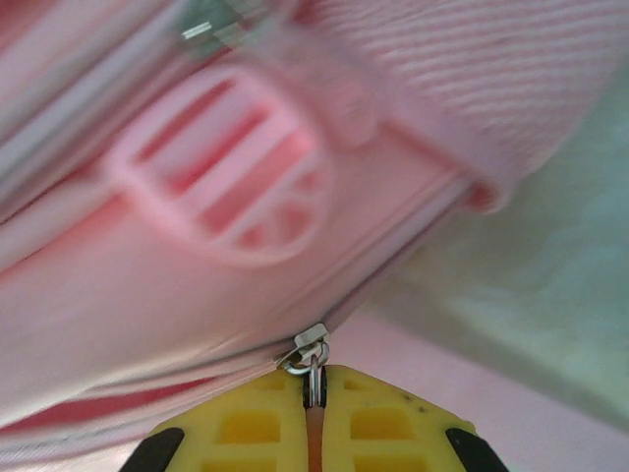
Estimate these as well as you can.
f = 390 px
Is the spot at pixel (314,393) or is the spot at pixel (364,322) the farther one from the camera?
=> The spot at pixel (364,322).
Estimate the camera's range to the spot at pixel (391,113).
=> About 3.6 inches.
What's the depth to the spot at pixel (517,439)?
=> About 5.3 inches.
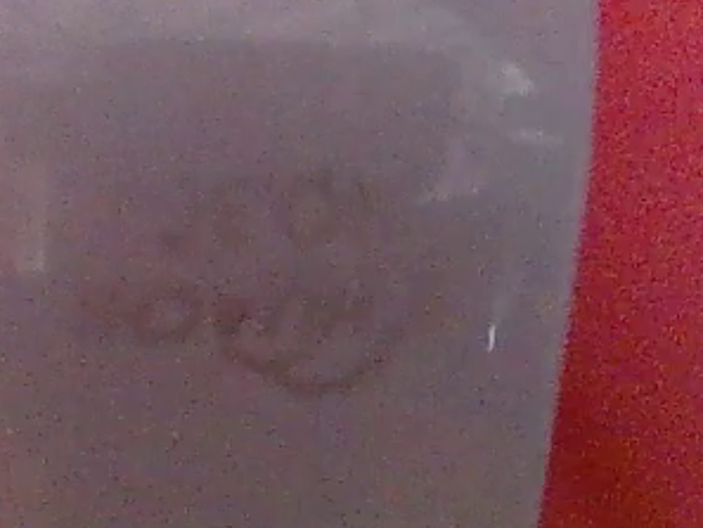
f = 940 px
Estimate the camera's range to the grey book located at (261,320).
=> About 2.0 inches.
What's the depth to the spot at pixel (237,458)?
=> About 2.1 inches.
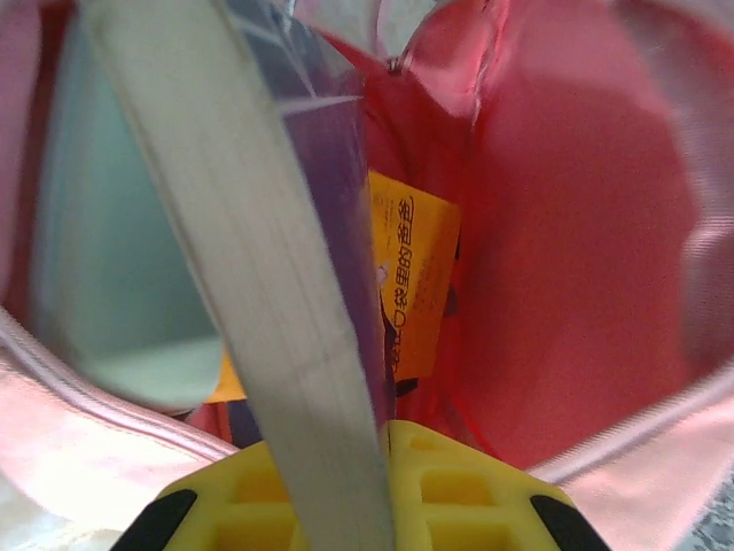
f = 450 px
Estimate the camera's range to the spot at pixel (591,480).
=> About 5.1 inches.
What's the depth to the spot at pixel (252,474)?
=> About 2.7 inches.
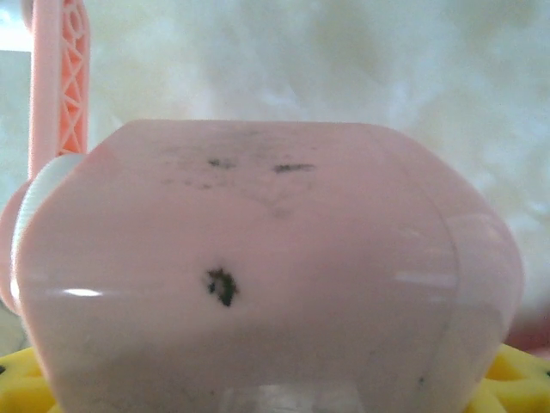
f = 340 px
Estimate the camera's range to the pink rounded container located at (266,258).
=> About 1.5 inches.
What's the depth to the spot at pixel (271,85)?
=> About 5.9 inches.
